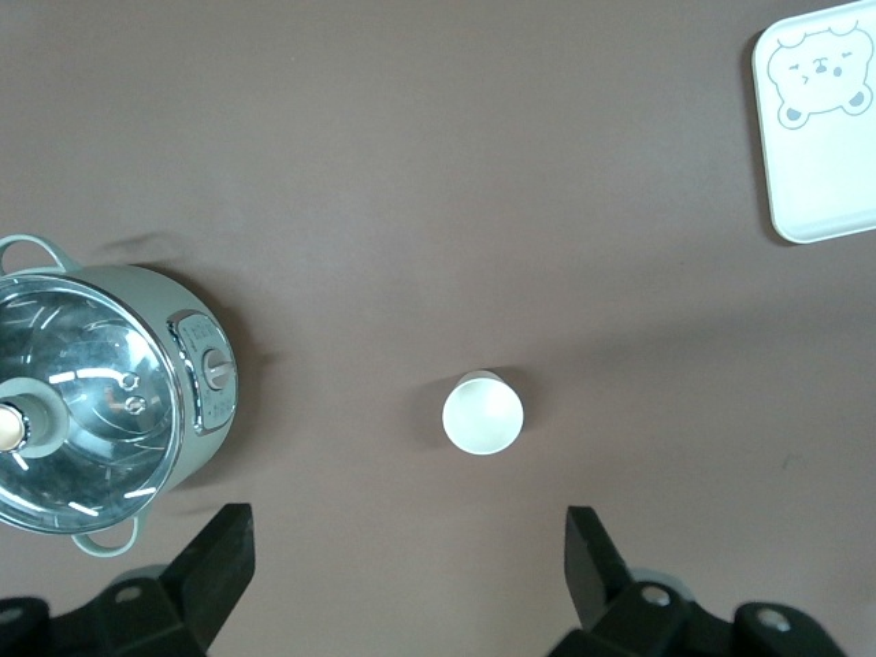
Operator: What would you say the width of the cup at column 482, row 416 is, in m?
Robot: 0.077 m
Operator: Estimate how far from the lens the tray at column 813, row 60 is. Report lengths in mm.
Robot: 528 mm
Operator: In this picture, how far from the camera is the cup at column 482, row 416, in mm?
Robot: 511 mm
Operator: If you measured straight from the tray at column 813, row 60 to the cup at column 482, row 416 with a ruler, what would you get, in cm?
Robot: 48.7 cm
